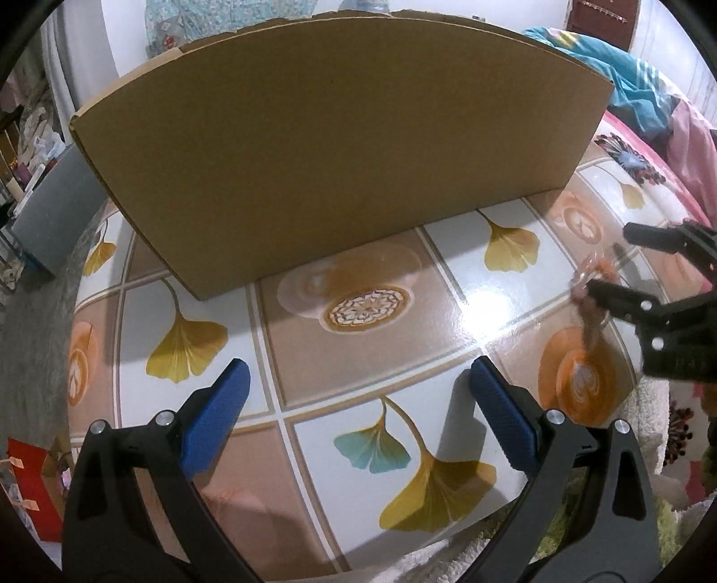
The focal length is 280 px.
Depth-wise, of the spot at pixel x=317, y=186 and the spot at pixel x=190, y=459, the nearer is the spot at pixel x=190, y=459.
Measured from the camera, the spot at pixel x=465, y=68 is 72 millimetres away.
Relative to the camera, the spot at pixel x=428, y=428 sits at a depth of 102 millimetres.
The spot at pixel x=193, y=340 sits 121 millimetres from the camera.
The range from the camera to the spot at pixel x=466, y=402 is 107 millimetres.
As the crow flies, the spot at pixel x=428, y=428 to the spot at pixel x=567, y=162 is 211 millimetres.
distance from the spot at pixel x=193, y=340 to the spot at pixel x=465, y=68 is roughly 172 millimetres
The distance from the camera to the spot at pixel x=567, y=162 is 152 millimetres.
